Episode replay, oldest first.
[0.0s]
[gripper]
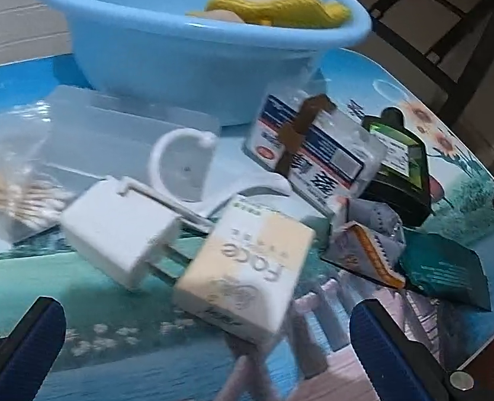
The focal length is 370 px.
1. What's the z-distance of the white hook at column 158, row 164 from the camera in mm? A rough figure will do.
168 mm
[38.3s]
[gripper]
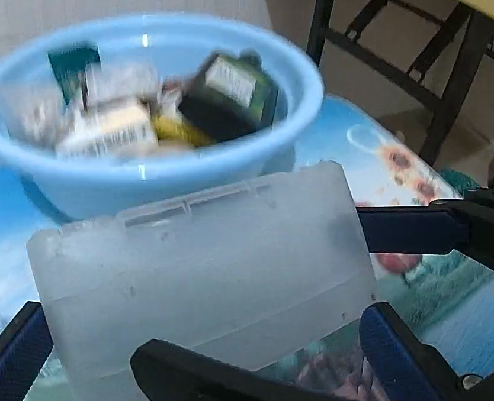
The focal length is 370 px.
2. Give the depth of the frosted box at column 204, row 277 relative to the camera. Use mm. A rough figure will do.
103 mm
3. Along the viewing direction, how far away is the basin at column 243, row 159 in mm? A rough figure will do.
173 mm
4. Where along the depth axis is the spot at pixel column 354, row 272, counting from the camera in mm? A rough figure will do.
128 mm
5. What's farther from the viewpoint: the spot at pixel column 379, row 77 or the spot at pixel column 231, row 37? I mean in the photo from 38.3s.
The spot at pixel column 379, row 77
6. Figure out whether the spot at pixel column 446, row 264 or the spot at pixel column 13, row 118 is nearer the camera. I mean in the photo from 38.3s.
The spot at pixel column 13, row 118
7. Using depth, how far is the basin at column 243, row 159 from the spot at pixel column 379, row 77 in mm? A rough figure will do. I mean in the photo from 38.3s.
1212 mm
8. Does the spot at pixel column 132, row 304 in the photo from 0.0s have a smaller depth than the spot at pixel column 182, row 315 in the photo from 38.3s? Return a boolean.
False
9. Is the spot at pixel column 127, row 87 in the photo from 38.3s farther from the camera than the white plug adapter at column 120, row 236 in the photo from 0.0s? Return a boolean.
True
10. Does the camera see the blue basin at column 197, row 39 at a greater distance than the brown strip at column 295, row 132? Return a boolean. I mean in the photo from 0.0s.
False
